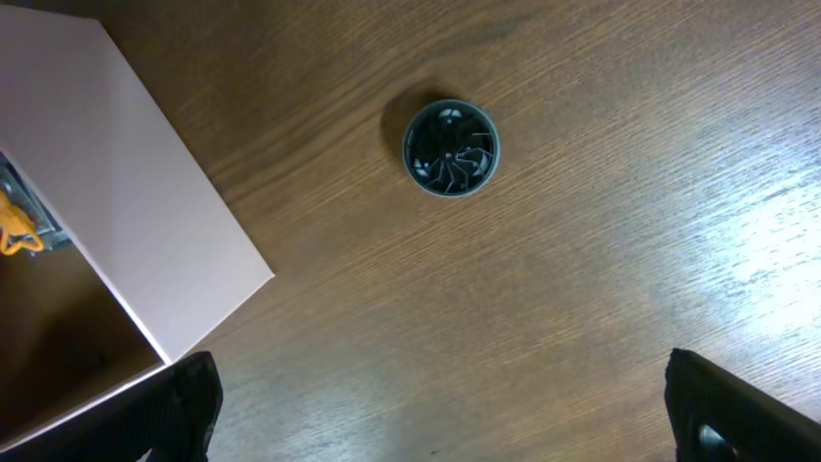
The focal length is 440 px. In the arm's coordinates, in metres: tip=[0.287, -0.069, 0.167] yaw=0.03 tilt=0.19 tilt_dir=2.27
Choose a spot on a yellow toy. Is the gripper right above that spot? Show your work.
Yellow toy: pixel (22, 226)
Where the gripper would land: (468, 193)
Gap right in the image ~ -0.220 m
Gap up in the image ~ -0.005 m
Image right, in the arm's axes = (cos(yaw), sin(yaw)) = (cos(0.03), sin(0.03)) = (1.000, 0.030)
Image up, in the arm's axes = (-sin(yaw), cos(yaw)) = (-0.030, 1.000)
Move = gap right * image right + gap up * image up = -0.220 * (1.000, 0.030) + (-0.005) * (-0.030, 1.000) = (-0.220, -0.012) m
New position = tip + move = (0.287, -0.069) + (-0.220, -0.012) = (0.067, -0.081) m
Length of the move = sqrt((-0.220)**2 + (-0.012)**2) = 0.220 m
Lined up (within 0.02 m)? 0.220 >= 0.02, so no
